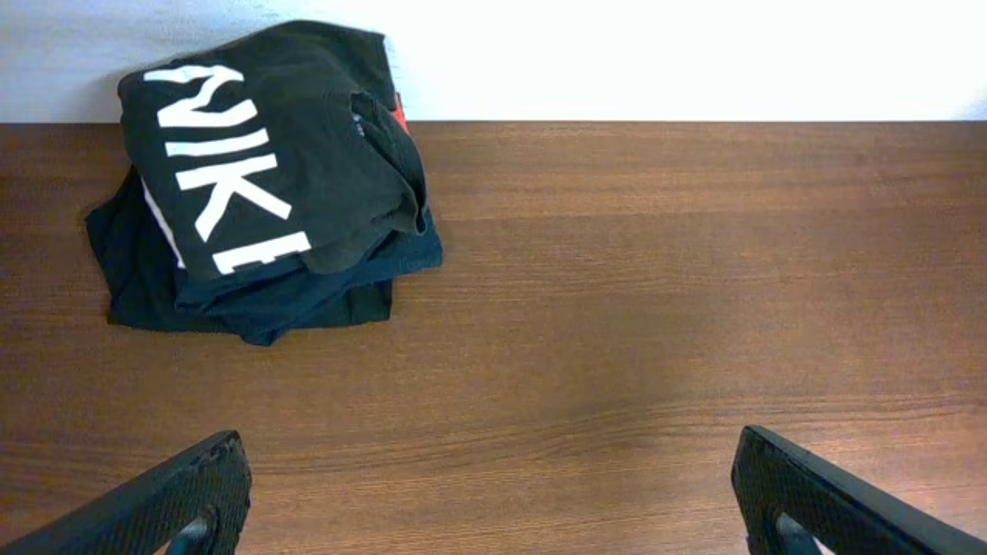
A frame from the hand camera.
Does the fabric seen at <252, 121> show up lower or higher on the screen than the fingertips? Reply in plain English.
The fabric seen at <252, 121> is higher in the photo.
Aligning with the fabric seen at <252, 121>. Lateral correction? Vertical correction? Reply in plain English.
Roughly 21.4 centimetres left and 0.4 centimetres up.
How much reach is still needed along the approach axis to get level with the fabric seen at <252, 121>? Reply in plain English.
Close to 38.3 centimetres.
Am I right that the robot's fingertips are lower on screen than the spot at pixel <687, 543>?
No.
